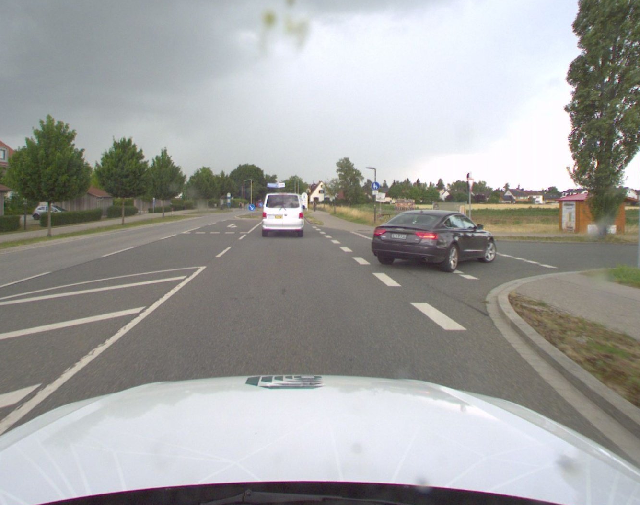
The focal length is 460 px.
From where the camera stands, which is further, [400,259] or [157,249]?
[157,249]

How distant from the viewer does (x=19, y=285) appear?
27.2 feet

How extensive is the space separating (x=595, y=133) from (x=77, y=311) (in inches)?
888

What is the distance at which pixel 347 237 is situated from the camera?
68.8 ft

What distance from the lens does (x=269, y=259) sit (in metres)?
12.5

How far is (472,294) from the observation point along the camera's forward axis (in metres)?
8.07

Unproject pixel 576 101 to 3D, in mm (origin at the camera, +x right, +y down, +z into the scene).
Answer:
(11730, -6998, 22142)

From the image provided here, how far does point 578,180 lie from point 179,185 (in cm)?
3687

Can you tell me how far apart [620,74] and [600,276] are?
561 inches

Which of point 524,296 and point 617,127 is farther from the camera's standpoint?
point 617,127

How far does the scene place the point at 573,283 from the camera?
33.1ft

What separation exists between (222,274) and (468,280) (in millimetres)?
4967

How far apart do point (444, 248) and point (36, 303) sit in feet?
26.1

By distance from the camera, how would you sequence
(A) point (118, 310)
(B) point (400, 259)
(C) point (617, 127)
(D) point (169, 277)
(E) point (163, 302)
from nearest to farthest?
(A) point (118, 310)
(E) point (163, 302)
(D) point (169, 277)
(B) point (400, 259)
(C) point (617, 127)

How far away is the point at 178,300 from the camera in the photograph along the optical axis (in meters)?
7.09

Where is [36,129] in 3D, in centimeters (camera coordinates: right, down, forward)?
(-1591, -669, 2392)

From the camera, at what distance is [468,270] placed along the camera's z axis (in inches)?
442

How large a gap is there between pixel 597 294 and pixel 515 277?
6.02 ft

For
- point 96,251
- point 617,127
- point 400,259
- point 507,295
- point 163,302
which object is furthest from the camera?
point 617,127

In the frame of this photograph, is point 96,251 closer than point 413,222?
No

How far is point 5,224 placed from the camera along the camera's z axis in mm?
29752

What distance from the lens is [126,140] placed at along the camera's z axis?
36.0 m

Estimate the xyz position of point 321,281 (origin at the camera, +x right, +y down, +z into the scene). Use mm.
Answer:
(-30, 518, 9059)
